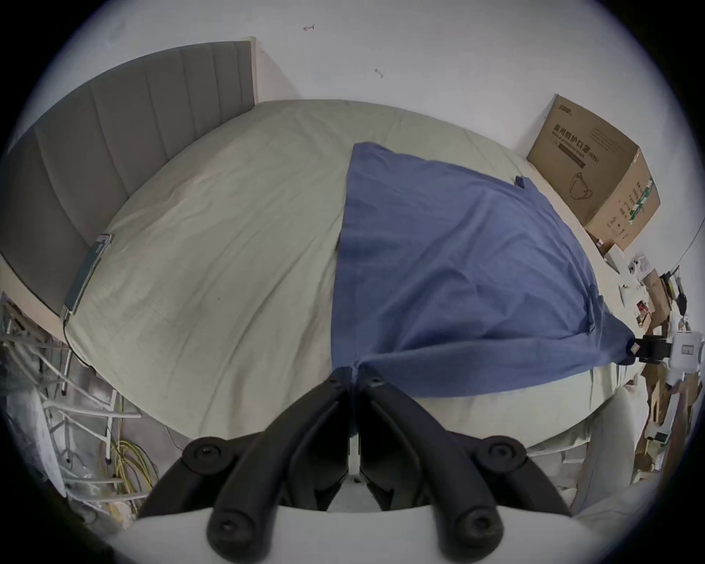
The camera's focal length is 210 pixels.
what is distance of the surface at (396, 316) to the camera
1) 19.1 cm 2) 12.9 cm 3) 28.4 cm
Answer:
1
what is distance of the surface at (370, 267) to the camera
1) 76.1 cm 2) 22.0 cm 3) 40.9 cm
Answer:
2
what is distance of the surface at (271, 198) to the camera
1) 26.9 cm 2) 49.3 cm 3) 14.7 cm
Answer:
1
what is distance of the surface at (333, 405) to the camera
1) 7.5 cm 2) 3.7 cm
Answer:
1
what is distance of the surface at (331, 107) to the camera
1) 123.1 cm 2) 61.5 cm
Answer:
2
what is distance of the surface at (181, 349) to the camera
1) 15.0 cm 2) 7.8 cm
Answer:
1
